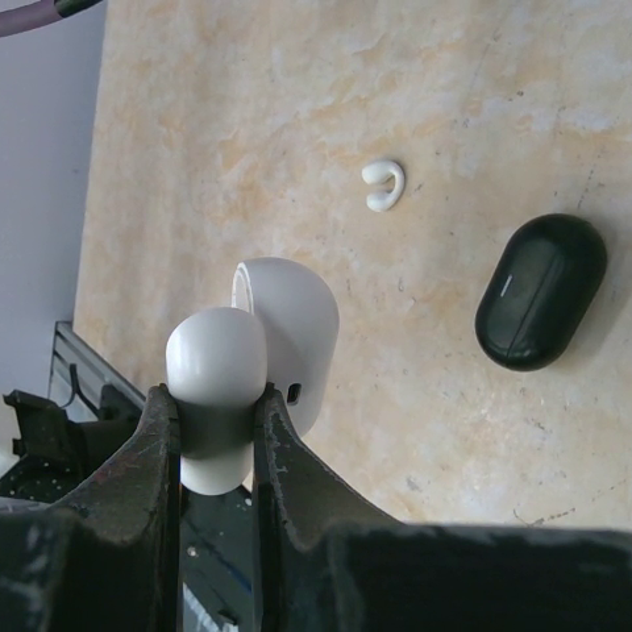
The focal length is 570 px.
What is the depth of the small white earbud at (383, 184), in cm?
30.8
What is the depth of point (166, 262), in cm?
53.9
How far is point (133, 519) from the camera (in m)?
0.068
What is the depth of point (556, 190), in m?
0.243
